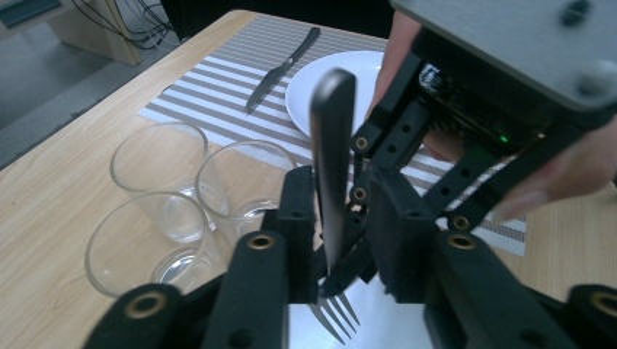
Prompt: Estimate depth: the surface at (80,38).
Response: It's 158.7 centimeters away.

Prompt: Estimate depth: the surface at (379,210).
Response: It's 8.8 centimeters away.

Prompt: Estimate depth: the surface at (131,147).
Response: It's 25.3 centimeters away.

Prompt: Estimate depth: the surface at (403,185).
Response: It's 8.7 centimeters away.

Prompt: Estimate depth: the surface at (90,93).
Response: It's 141.0 centimeters away.

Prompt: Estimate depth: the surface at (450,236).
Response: It's 6.9 centimeters away.

